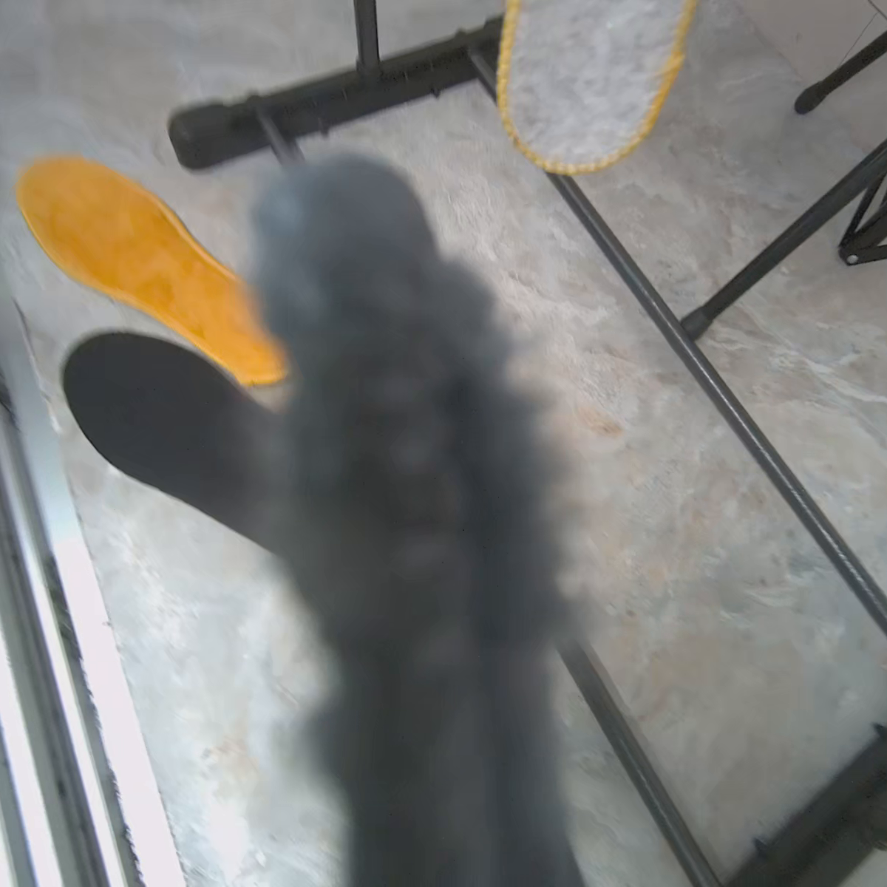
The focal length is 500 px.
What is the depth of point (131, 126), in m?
0.401
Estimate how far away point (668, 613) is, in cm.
31.4
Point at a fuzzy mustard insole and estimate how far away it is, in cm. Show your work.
Location: (105, 229)
Endpoints: (134, 306), (184, 226)
Size in the image = sqrt((184 - 134)^2 + (306 - 226)^2) = 94 px
Physical size ≈ 6.9 cm
Distance from the camera = focal length * physical size / size in the image = 500 * 6.9 / 94 = 36.7 cm
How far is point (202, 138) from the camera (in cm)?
37.6
